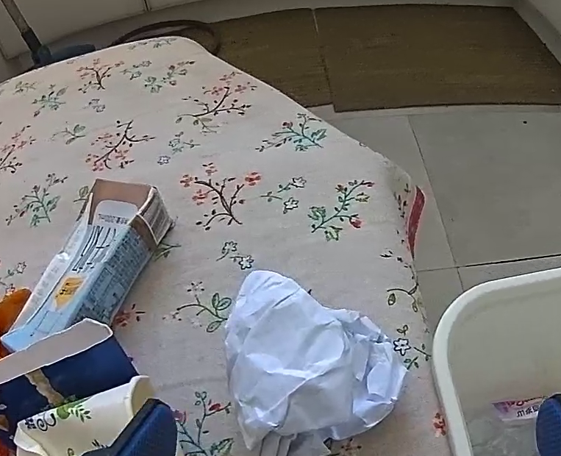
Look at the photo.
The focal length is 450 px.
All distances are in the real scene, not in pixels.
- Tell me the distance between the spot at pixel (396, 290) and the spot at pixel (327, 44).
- approximately 74.6 cm
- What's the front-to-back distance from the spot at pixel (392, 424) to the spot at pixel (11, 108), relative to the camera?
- approximately 20.1 cm
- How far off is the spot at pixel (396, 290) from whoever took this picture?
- approximately 23.3 cm
